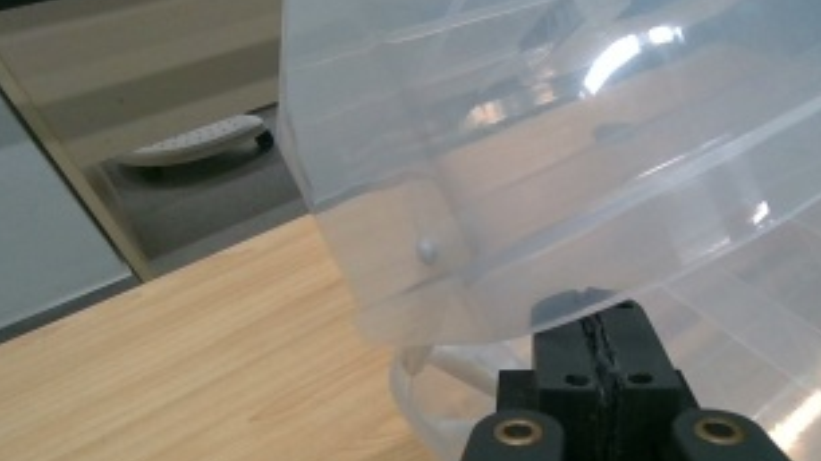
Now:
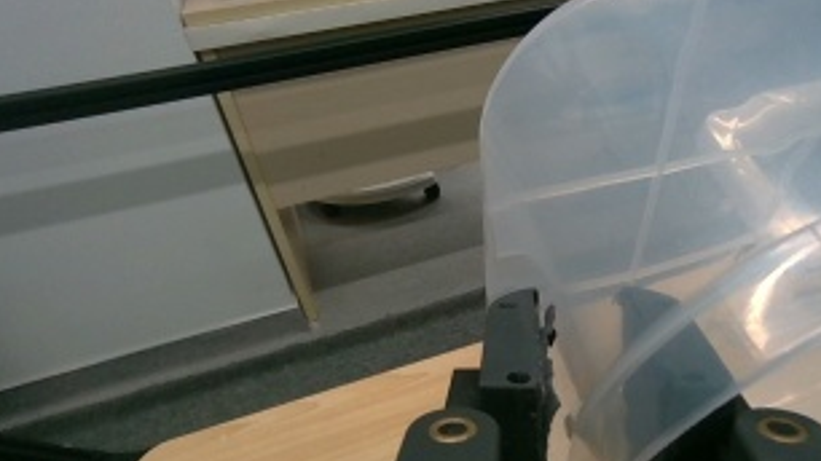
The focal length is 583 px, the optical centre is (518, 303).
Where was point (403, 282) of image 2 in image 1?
[248, 235]
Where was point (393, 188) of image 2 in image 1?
[218, 141]
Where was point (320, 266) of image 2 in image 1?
[151, 233]
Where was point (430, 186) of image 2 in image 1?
[261, 134]
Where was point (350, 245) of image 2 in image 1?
[181, 206]
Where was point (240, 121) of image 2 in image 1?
[4, 68]
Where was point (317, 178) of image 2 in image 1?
[122, 128]
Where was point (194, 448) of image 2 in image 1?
[6, 357]
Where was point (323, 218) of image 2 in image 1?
[144, 183]
